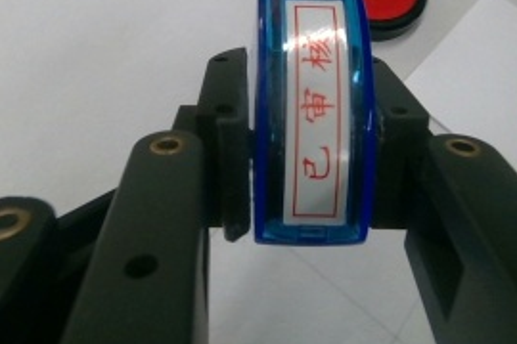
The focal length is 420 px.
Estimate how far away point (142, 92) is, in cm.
22.4
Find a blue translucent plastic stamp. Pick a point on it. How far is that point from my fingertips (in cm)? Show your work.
Where the fingertips would meet: pixel (282, 106), depth ≈ 10.8 cm
Blue translucent plastic stamp: pixel (313, 176), depth ≈ 8.4 cm
Forward = object depth - fingertip depth = 8.4 - 10.8 = -2.4 cm
Right of the fingertips ≈ 0.5 cm
Down from the fingertips ≈ 1.5 cm
Total distance = √(forward² + right² + down²) = √((-2.4)² + 0.5² + 1.5²) = 2.9 cm
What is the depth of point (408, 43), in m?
0.247
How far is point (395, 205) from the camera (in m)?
0.089
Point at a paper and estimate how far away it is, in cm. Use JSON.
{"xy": [516, 90], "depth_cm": 23.8}
